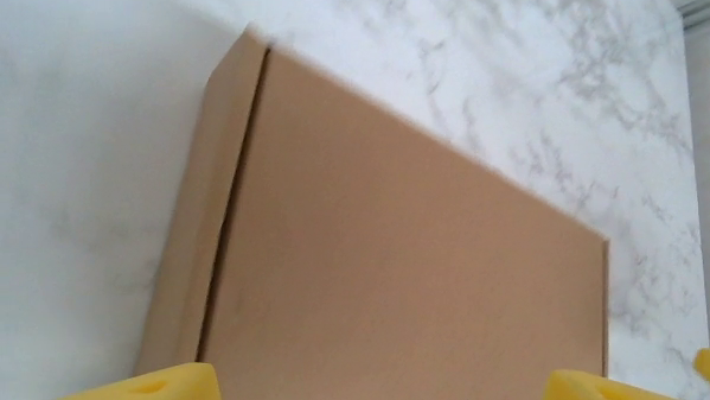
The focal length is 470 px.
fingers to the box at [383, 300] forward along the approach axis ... 9 cm
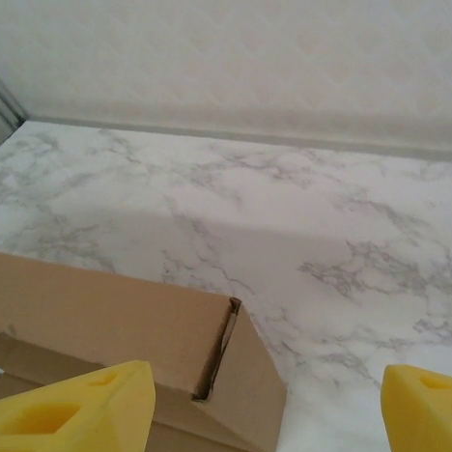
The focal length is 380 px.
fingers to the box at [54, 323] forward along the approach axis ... 9 cm
